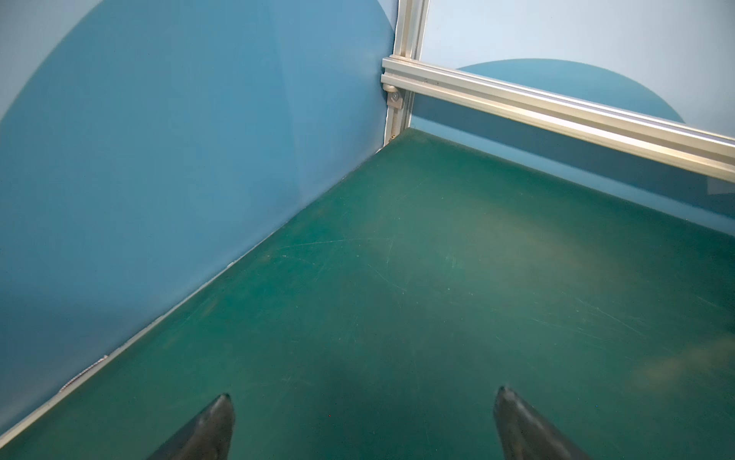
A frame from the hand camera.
Q: What is the depth value of the spot at [315, 82]?
A: 197 millimetres
B: 298 millimetres
C: 130 millimetres
D: 452 millimetres
A: B
Q: Report the depth value at the spot at [274, 362].
A: 93 millimetres
B: 187 millimetres
A: B
Q: Compare the spot at [65, 57] with the spot at [476, 161]: which one is closer to the camera?
A: the spot at [476, 161]
B: the spot at [65, 57]
A: B
Q: Could you tell me how far apart the spot at [147, 235] and the spot at [315, 82] really are?
A: 130 millimetres
B: 395 millimetres
C: 227 millimetres
A: C
Q: Need to know the nearer one: the spot at [601, 402] or the spot at [147, 235].
A: the spot at [601, 402]
B: the spot at [147, 235]
A: A
